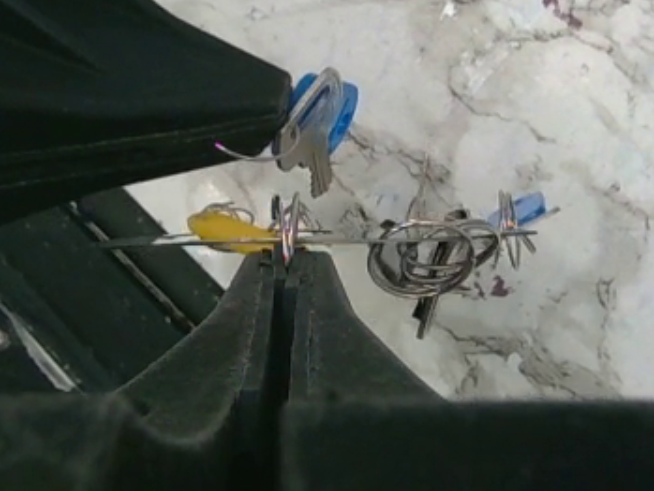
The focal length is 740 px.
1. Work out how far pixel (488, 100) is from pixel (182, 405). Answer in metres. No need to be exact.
0.29 m.
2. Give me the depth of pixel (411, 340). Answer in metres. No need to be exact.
0.35 m.
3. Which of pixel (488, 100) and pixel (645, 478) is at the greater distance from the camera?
Pixel (488, 100).
